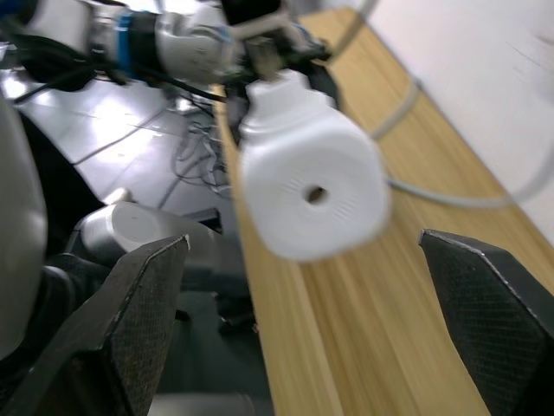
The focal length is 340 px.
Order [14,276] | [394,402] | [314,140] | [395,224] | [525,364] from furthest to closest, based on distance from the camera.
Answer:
[395,224] → [394,402] → [14,276] → [314,140] → [525,364]

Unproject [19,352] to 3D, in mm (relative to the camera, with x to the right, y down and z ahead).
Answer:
(-185, 102, 242)

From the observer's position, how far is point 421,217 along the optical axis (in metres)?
0.359

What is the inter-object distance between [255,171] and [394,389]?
0.244m

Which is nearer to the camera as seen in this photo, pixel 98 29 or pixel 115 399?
pixel 115 399

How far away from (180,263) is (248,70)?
0.545 feet

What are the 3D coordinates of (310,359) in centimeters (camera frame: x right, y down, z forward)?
(2.8, 13.2, 29.8)

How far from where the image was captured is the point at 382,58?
53.4 cm

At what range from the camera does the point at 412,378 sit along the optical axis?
278mm

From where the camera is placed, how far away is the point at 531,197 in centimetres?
34.0

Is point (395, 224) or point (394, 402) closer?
point (394, 402)

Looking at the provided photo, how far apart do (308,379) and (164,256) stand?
0.814 feet

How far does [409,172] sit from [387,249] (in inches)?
4.13

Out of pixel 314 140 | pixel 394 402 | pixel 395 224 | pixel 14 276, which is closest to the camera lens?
pixel 314 140

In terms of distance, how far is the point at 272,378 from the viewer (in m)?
0.294

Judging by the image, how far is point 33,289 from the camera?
0.805 feet

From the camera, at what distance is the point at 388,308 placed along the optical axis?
31.3cm

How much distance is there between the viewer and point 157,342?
0.248 feet

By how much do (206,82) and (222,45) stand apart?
4.0 cm

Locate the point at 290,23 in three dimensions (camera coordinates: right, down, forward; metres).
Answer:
(0.008, -0.124, 0.226)

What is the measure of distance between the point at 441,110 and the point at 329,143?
0.401 metres

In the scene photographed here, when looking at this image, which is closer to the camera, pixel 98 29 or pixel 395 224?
pixel 98 29

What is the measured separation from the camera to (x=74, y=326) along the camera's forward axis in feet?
0.206
